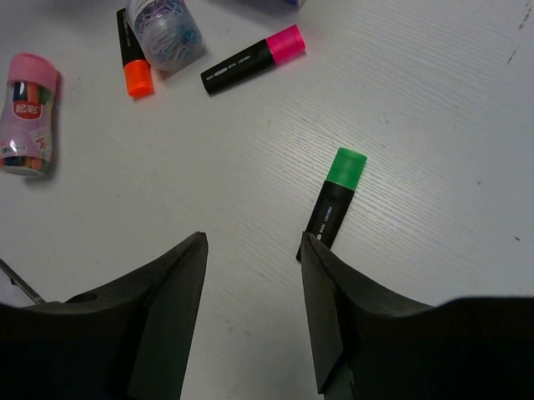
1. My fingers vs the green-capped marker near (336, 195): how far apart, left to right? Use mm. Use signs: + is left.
-64
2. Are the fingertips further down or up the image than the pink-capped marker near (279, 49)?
down
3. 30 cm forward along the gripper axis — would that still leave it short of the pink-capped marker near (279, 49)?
no
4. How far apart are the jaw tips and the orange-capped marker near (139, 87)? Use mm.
261
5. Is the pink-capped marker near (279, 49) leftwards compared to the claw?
no
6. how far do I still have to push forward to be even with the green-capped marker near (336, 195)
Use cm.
9.9
